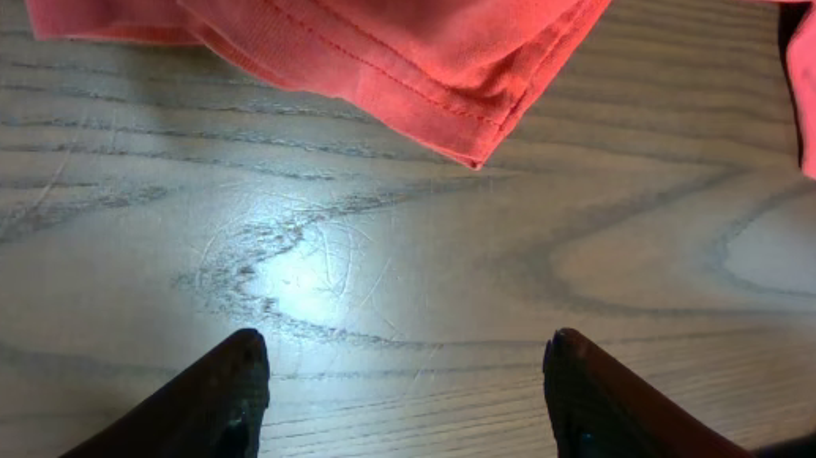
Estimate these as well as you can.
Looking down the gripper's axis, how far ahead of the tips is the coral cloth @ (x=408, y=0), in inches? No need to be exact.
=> about 2 in
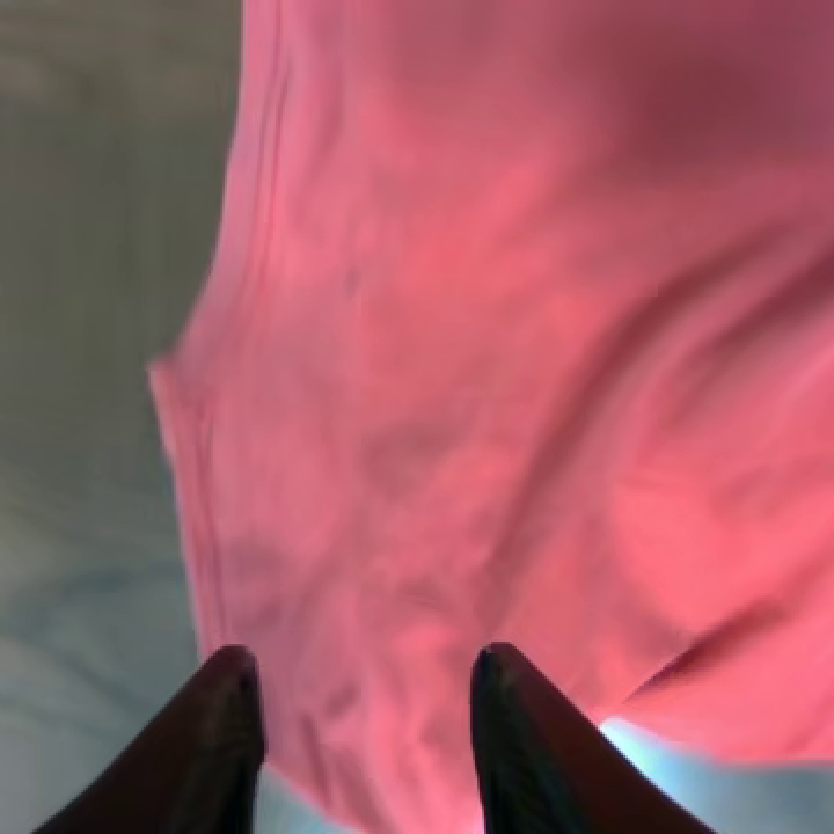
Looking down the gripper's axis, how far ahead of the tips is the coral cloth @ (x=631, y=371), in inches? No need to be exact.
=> about 6 in
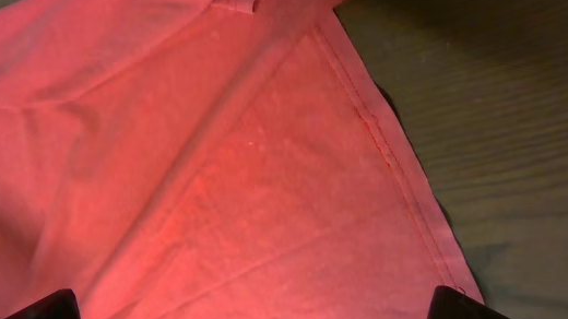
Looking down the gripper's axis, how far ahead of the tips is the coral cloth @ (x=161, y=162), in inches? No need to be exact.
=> about 8 in
